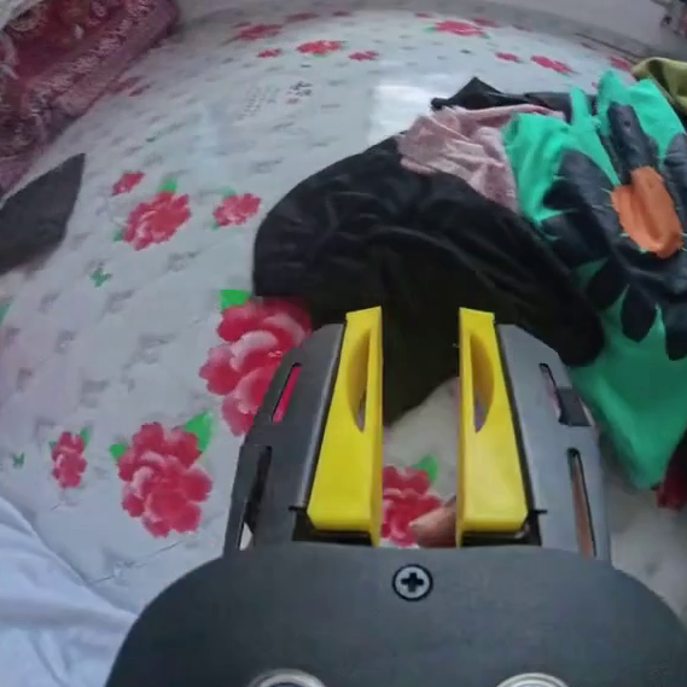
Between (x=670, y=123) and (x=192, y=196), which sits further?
(x=192, y=196)

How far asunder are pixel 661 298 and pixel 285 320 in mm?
390

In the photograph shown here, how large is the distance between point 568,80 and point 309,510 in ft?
3.856

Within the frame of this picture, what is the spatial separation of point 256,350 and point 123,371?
0.191m

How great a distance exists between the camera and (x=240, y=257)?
44.6 centimetres

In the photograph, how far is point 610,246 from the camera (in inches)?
8.87

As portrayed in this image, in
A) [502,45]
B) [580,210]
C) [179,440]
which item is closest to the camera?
[580,210]

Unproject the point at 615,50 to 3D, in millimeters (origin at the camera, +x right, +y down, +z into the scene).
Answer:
(1200, -1363, 837)

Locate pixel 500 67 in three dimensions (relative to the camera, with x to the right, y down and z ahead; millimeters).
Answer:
(407, -766, 670)

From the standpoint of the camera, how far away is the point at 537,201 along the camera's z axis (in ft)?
0.985

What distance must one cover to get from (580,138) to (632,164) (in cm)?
6.4

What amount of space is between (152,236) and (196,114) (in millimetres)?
403

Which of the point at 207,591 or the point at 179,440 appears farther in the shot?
the point at 179,440

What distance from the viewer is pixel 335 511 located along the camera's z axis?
0.209 ft

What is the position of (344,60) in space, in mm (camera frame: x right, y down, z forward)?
(-26, -743, 709)

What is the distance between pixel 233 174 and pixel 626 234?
0.576m

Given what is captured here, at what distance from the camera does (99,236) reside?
1.692 feet

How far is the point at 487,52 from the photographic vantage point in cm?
71.6

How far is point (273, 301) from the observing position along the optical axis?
409mm

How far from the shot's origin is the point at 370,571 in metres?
0.048

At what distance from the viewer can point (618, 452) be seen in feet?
0.779

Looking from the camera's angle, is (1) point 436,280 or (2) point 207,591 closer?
(2) point 207,591

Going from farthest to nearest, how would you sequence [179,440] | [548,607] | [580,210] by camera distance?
1. [179,440]
2. [580,210]
3. [548,607]
